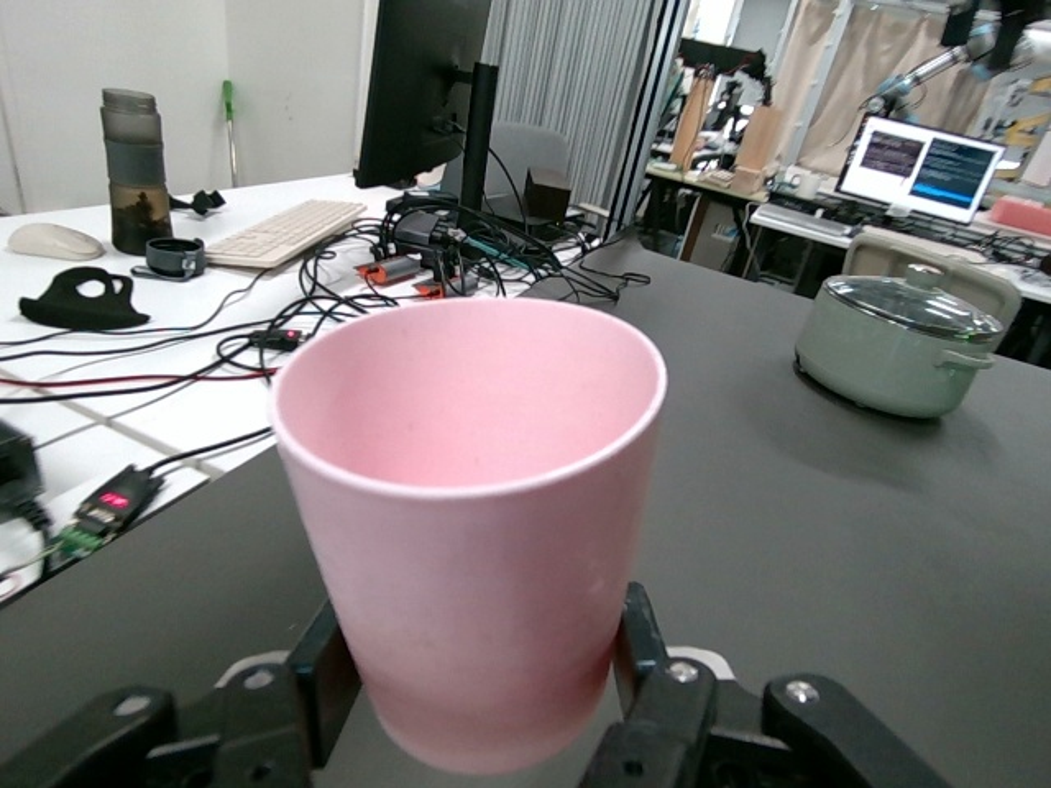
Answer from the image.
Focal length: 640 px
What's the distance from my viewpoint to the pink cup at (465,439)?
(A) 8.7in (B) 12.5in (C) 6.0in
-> C
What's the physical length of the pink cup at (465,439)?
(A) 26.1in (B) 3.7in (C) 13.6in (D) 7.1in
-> B
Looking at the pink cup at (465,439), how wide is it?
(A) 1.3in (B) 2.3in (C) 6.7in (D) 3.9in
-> B
